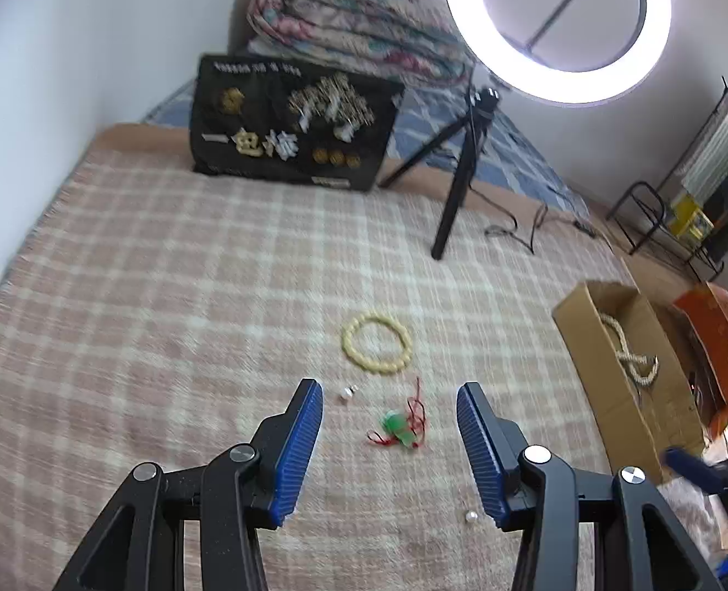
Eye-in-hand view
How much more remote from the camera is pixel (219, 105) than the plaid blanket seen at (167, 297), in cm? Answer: Roughly 5.7cm
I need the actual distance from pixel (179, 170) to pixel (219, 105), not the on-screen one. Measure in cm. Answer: Roughly 9.4cm
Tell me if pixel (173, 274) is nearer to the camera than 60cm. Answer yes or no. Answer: Yes
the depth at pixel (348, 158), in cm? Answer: Roughly 37.2cm
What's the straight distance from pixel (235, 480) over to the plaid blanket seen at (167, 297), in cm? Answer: Roughly 22.7cm
